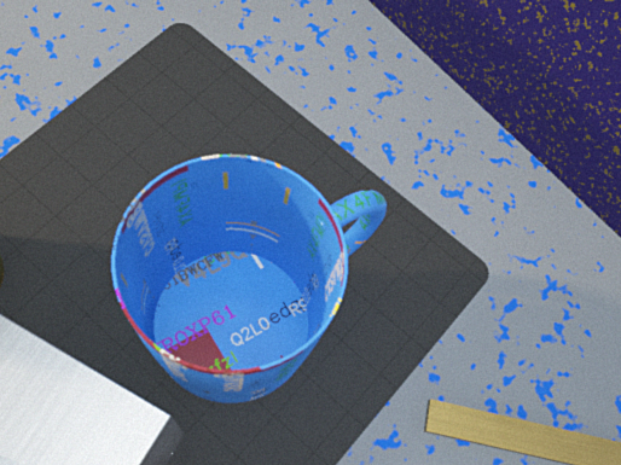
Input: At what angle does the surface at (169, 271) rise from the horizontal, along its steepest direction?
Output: ~86 deg
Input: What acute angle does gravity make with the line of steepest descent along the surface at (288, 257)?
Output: ~3 deg
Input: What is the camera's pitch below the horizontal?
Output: ~65 deg
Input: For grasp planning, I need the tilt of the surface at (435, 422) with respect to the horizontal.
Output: ~0 deg
